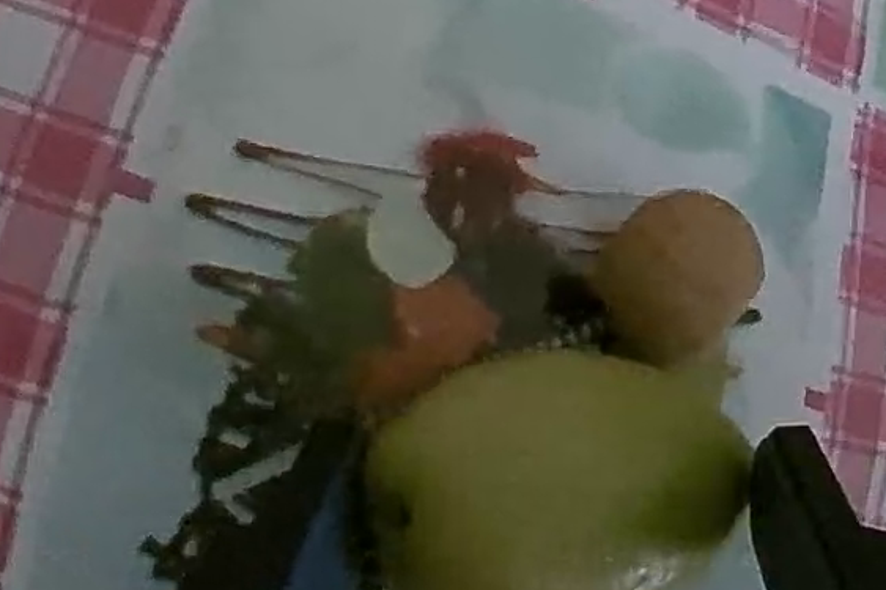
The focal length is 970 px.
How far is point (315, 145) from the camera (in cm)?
13.9
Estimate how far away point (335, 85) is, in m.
0.143
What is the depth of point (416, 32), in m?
0.151
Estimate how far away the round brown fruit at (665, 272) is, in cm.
14.4
